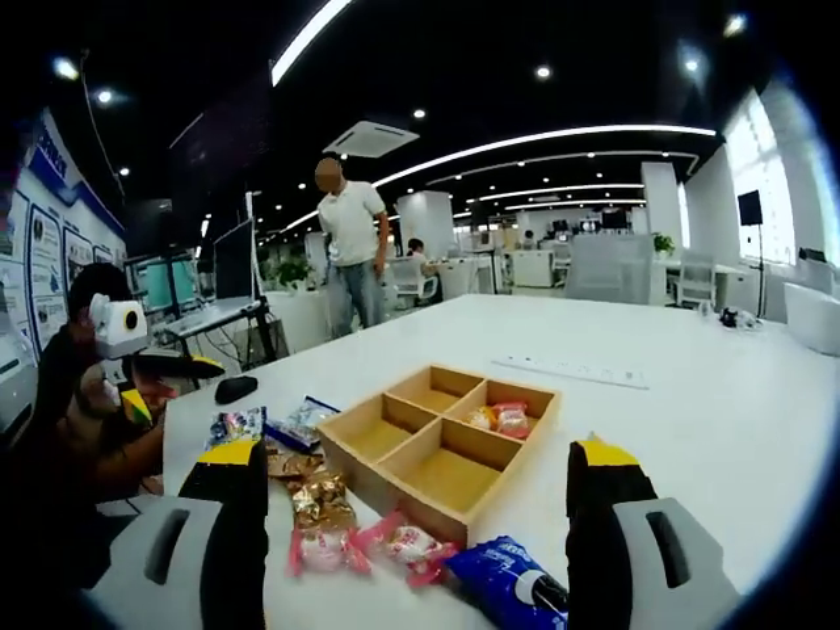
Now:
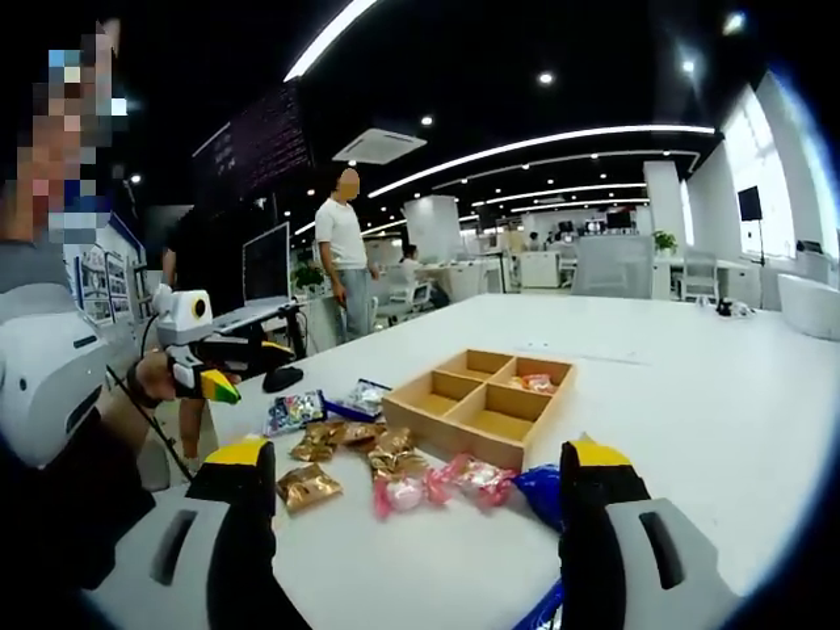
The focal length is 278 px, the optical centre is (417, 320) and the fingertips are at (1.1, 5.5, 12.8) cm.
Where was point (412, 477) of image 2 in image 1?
[330, 535]
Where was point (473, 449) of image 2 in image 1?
[409, 508]
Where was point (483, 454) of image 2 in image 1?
[422, 517]
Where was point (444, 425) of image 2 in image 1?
[375, 475]
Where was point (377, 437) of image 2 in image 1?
[307, 474]
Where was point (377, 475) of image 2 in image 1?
[298, 523]
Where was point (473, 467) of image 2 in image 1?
[404, 535]
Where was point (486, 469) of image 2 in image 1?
[420, 539]
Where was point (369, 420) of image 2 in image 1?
[304, 451]
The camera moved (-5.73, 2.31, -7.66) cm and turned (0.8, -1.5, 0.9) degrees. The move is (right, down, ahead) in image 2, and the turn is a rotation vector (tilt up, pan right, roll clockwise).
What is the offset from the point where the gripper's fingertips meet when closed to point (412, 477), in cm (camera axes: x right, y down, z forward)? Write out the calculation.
Same point in image 1: (330, 535)
Lens distortion: too large to triangulate
Depth by eye ≈ 24.6 cm
Right of the camera ≈ -0.6 cm
Down from the camera ≈ 15.8 cm
Offset = (right, down, depth) - fingertips = (-0.6, 15.8, 24.6) - (1.1, 5.5, 12.8) = (-1.7, 10.3, 11.8) cm
If I closed now, would that point be between the fingertips? no
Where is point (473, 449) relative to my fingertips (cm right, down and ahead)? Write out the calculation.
Same point in image 1: (409, 508)
Lens distortion: too large to triangulate
Depth by eye ≈ 26.6 cm
Right of the camera ≈ 5.8 cm
Down from the camera ≈ 13.6 cm
Offset = (right, down, depth) - fingertips = (5.8, 13.6, 26.6) - (1.1, 5.5, 12.8) = (4.7, 8.1, 13.8) cm
If I closed now, would that point be between the fingertips? no
